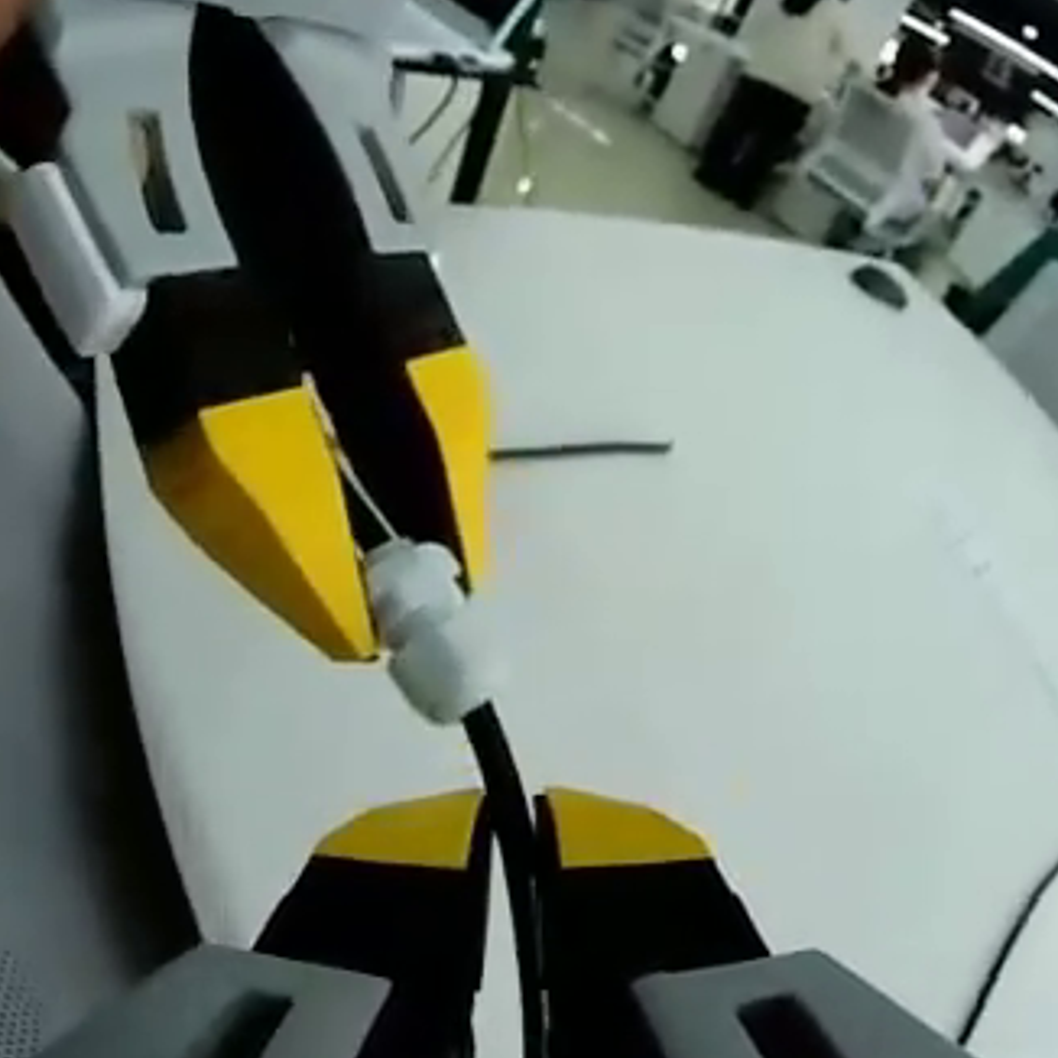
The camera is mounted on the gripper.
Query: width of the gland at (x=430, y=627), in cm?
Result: 1.8 cm
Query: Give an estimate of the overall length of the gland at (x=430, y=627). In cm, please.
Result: 3.0 cm
